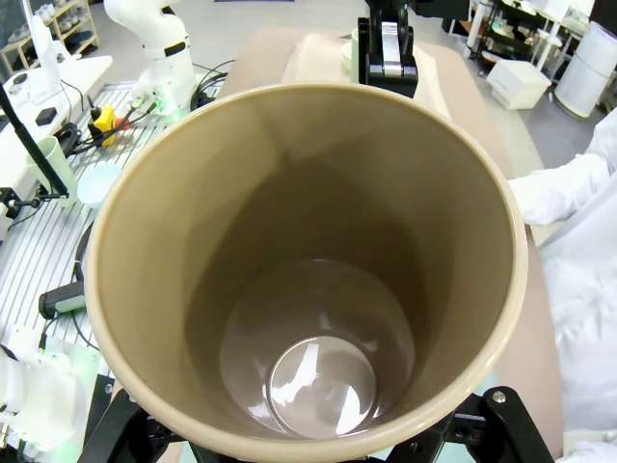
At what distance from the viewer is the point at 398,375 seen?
137 millimetres

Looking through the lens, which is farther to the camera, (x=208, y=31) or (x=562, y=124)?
(x=208, y=31)

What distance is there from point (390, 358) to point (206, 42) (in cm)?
304.4

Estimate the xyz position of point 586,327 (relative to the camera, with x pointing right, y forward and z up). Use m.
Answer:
(0.385, 0.366, -0.119)

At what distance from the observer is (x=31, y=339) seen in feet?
1.609

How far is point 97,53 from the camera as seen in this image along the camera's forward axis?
254.2 cm

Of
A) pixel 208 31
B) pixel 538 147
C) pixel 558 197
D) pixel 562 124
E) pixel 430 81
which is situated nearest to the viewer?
pixel 558 197

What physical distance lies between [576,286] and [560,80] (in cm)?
301.4

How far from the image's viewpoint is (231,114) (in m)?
0.108

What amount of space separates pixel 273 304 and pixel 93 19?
4811 mm

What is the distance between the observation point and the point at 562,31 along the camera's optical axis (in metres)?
2.102

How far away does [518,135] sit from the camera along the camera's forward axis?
2020mm

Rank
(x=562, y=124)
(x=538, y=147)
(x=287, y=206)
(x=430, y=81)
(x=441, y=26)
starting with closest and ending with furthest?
(x=287, y=206) < (x=430, y=81) < (x=538, y=147) < (x=562, y=124) < (x=441, y=26)

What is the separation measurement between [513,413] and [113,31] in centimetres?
413.5

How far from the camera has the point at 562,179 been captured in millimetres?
449

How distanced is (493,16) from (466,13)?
9.524 feet

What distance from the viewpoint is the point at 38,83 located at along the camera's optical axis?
0.866 metres

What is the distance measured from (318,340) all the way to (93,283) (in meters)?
0.106

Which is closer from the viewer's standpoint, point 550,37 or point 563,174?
point 563,174

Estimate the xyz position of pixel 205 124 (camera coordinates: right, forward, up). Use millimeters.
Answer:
(-33, 105, 38)

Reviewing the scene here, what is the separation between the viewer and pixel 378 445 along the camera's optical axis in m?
0.051

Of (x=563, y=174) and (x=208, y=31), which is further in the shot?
(x=208, y=31)

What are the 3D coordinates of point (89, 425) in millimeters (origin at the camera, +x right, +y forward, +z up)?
(-361, 434, -301)
